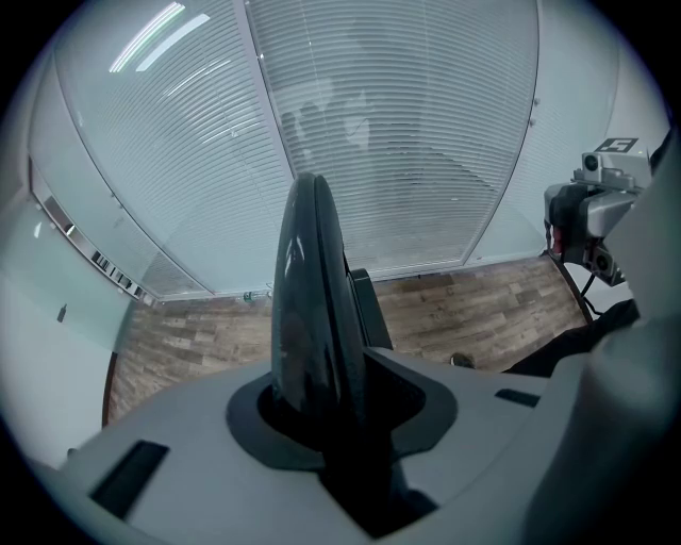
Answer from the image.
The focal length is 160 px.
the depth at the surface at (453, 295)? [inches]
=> approx. 42.2 inches
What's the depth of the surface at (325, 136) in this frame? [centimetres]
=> approx. 50.1 centimetres
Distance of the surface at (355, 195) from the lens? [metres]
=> approx. 0.713 metres
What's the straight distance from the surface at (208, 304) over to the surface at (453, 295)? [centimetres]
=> approx. 228.7 centimetres
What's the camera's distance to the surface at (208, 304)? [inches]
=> approx. 55.0 inches
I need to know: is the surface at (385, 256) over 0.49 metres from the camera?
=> yep
